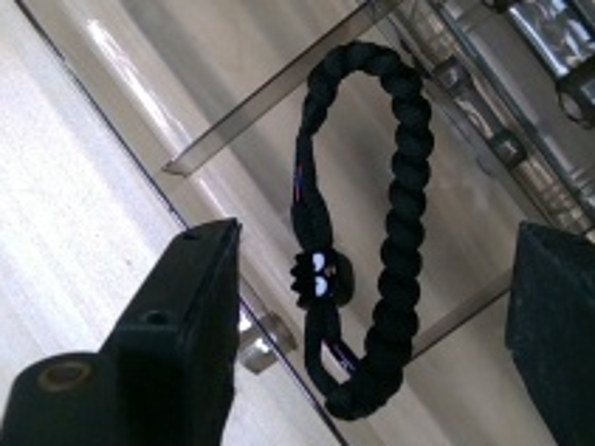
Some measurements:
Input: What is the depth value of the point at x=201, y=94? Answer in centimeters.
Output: 20.0
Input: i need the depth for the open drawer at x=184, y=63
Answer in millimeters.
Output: 202
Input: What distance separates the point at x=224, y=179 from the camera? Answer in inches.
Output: 7.8
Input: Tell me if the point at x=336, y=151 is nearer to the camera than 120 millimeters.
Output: no
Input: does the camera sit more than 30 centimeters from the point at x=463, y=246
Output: no
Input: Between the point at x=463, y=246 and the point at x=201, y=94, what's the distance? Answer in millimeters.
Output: 97
